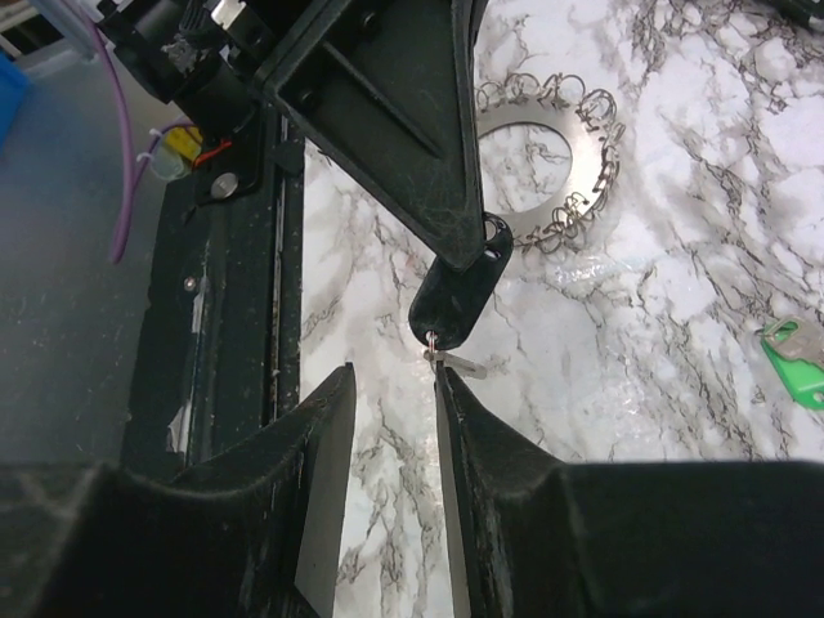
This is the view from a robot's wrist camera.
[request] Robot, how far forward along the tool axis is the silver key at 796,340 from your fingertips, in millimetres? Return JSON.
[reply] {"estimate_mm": 77}
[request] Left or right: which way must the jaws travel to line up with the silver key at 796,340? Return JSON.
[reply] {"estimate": "right"}
